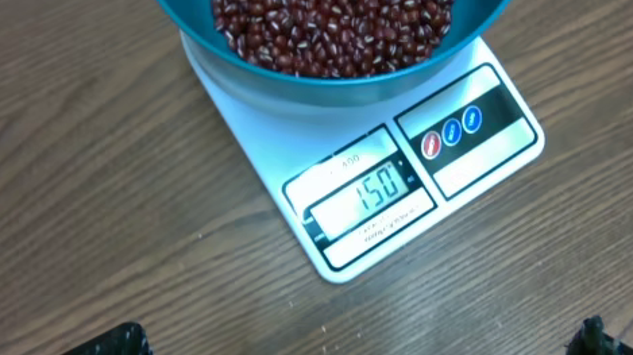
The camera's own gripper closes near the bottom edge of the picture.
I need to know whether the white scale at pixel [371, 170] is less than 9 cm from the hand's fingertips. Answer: nope
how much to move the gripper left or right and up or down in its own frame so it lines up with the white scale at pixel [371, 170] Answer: right by 0.1 in; down by 0.9 in
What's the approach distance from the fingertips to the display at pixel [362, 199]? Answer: around 5.6 in
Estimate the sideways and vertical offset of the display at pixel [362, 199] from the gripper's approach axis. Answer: left by 0.1 in; down by 1.4 in
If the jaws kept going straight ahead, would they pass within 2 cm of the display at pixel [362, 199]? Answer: nope
